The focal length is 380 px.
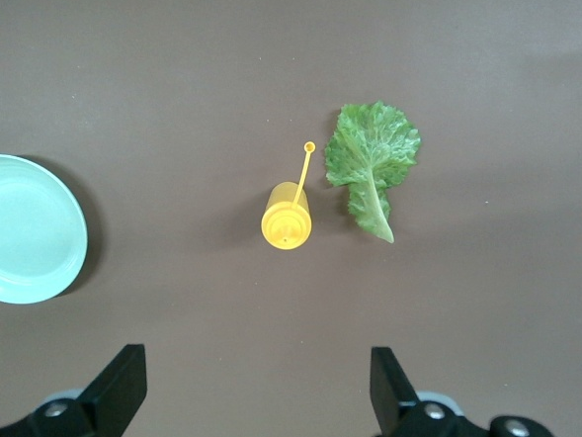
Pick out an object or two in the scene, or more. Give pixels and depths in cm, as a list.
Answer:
- leaf (371, 159): 46.6 cm

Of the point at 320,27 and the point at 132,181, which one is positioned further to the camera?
the point at 132,181

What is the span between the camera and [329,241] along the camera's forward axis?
0.511m

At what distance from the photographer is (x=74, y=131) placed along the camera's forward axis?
0.478 m

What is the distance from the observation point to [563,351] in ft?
1.798

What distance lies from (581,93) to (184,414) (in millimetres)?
693

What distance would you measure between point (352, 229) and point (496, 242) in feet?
0.637

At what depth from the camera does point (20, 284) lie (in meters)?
0.515

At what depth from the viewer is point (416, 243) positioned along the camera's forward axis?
1.678ft

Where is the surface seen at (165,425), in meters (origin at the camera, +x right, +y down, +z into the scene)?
(-0.191, 0.316, 0.578)

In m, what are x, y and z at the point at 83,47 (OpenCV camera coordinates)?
(-0.252, -0.207, 0.456)

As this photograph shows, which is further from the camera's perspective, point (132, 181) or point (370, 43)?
point (132, 181)

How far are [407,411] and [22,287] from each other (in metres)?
0.569

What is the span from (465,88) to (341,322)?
34.5 centimetres

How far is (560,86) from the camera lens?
18.28 inches

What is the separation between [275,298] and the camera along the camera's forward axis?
1.736 feet

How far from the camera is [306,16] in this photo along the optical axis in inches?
17.62

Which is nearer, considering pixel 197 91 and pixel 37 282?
pixel 197 91
